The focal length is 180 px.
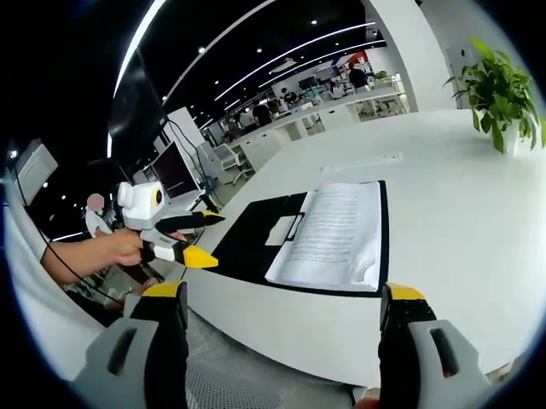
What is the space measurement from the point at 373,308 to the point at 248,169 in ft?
11.635

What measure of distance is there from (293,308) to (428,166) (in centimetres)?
49.7

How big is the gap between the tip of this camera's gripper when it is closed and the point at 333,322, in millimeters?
162

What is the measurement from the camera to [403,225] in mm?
291

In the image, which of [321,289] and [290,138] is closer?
[321,289]

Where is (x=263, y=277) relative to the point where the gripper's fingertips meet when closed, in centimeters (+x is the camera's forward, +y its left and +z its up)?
(23.7, 4.1, -8.5)

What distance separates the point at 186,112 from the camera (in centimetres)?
391.9

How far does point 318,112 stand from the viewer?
7.314 feet

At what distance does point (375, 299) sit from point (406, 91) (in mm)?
3143

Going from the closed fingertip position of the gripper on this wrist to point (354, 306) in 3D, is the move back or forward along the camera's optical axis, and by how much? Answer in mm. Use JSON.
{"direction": "forward", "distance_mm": 100}

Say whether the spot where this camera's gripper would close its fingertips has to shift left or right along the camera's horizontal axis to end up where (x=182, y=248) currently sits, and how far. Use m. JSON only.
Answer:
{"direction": "left", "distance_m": 0.141}

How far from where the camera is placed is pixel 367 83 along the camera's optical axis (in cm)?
331.8

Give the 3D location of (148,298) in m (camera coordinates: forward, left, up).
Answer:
(0.068, 0.070, -0.048)

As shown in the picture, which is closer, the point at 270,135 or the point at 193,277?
the point at 193,277

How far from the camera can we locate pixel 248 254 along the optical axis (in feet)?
1.477

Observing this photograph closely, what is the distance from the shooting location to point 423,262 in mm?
212

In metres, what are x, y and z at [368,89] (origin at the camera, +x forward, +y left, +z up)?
(3.362, -2.176, 2.970)

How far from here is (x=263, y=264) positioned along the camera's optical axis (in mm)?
397

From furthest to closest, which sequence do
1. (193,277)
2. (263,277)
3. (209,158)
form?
(209,158)
(193,277)
(263,277)

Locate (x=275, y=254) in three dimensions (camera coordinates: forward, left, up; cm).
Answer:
(40.4, 1.0, -10.5)

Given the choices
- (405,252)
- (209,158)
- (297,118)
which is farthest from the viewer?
(209,158)

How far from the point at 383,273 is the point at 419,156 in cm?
42.5

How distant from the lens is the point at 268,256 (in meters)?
0.413

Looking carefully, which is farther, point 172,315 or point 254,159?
point 254,159

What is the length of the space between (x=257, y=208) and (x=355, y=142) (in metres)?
0.523

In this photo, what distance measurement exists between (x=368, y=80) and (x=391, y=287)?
5153 mm

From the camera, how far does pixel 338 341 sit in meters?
0.192
